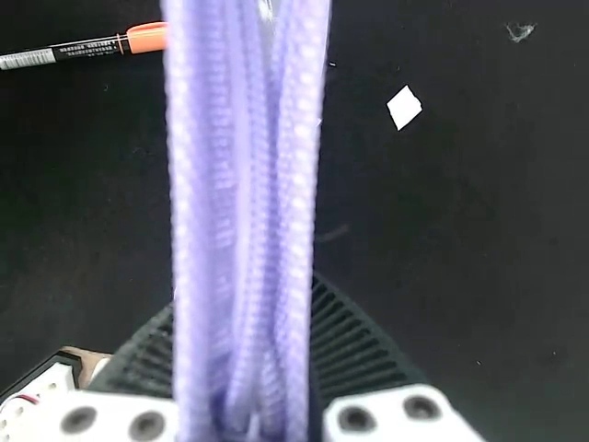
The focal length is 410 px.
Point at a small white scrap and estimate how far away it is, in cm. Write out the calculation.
Location: (404, 105)
Edges: (392, 117), (415, 97)
Apparent size = sqrt((415 - 392)^2 + (117 - 97)^2) = 30 px
True size: about 2.2 cm
Distance = focal length * true size / apparent size = 410 * 2.2 / 30 = 30.1 cm
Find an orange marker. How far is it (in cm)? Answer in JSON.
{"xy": [93, 44], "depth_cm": 24.6}
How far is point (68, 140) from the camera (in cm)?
24.7
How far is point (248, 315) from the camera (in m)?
0.092
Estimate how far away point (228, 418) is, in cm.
9.1
